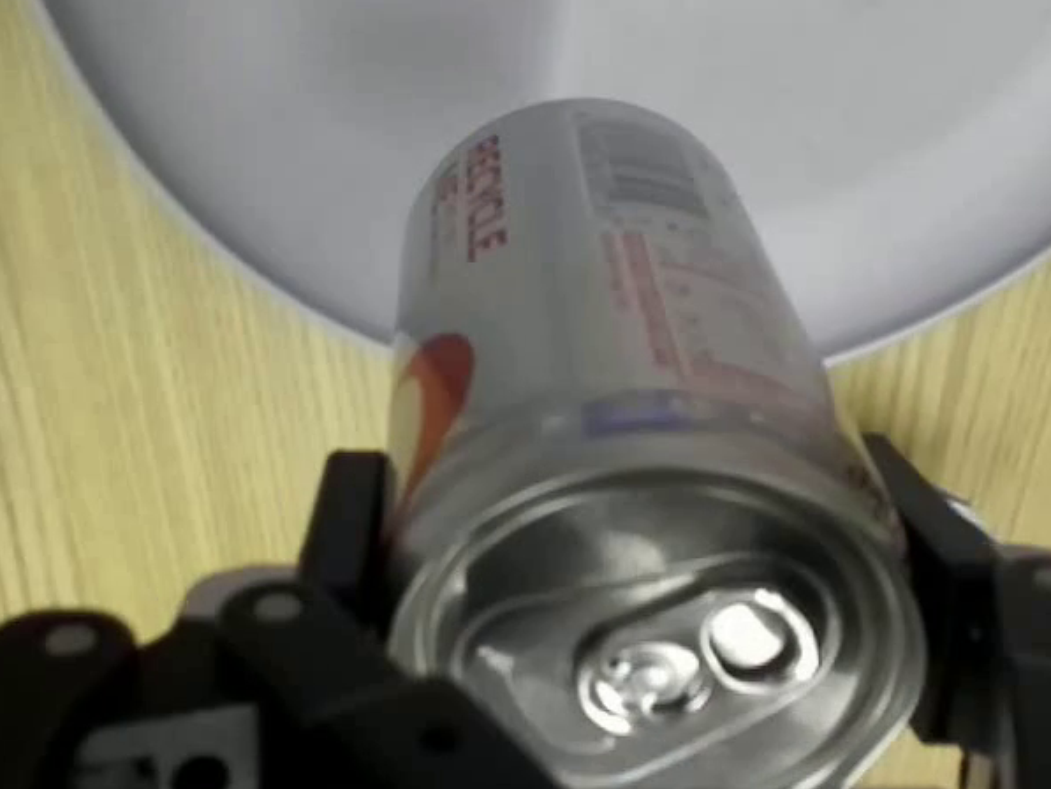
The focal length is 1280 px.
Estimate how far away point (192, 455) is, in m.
0.312
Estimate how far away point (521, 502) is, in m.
0.129
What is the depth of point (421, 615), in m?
0.135
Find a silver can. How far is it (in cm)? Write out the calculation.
Location: (648, 536)
Edge pixels: (395, 453), (861, 453)
Size in the image = 861 − 395 = 466 px
Physical size ≈ 5.1 cm
Distance from the camera = focal length × physical size / size in the image = 1280 × 5.1 / 466 = 14.0 cm
